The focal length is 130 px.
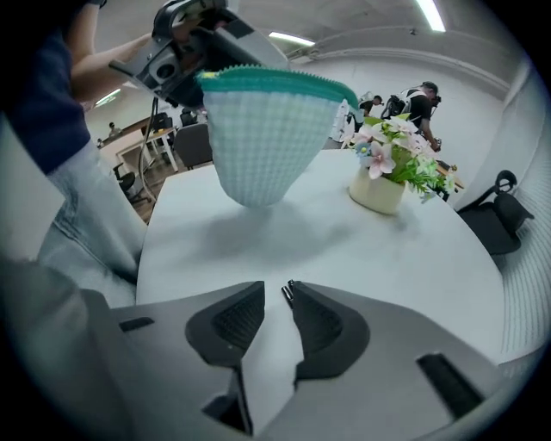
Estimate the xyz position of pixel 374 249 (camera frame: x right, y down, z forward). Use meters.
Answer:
(0.162, 0.051, 0.192)

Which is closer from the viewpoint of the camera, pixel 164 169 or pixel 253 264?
pixel 253 264

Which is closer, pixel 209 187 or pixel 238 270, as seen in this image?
pixel 238 270

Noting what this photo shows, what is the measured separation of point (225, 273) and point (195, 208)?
0.534 feet

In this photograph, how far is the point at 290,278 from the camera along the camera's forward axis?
6.35 inches

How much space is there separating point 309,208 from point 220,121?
0.211 metres

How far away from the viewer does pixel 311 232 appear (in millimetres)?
216

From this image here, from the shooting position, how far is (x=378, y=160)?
0.203m

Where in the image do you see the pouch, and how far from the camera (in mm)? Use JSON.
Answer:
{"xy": [266, 128], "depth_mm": 95}

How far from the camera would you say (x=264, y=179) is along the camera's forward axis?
0.153m

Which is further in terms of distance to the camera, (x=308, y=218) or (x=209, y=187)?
(x=209, y=187)

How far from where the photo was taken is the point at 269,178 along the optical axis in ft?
0.508

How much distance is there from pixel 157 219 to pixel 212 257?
0.170 m

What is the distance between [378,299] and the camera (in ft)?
0.447

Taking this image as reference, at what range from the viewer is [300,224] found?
0.227m

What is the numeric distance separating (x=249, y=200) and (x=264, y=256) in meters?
0.086

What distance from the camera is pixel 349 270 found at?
169mm

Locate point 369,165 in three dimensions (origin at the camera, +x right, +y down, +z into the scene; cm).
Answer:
(18.2, -10.8, 22.1)
